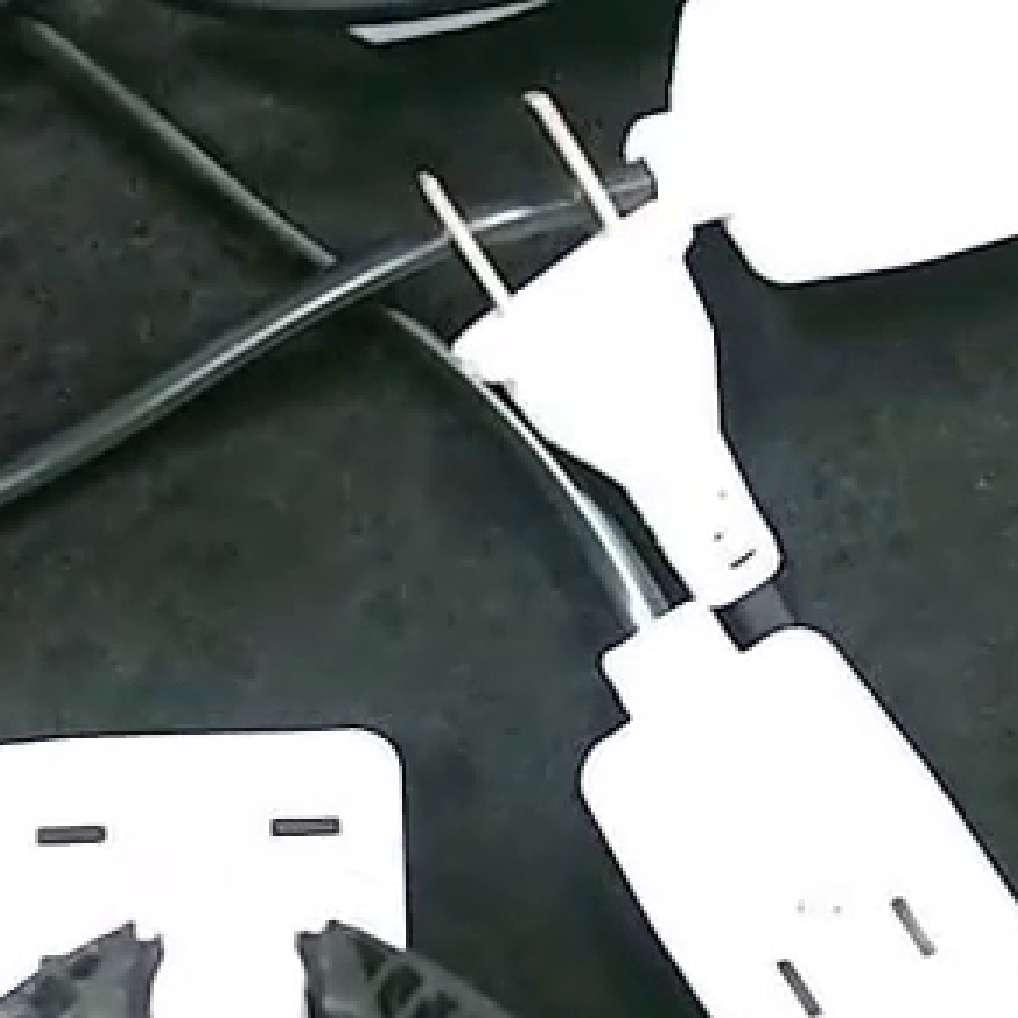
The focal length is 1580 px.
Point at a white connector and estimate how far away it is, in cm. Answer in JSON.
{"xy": [820, 893], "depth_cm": 14.9}
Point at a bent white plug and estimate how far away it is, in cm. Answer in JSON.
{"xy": [603, 344], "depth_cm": 15.5}
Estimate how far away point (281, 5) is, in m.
0.159
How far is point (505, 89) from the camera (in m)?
0.166
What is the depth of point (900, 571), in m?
0.172
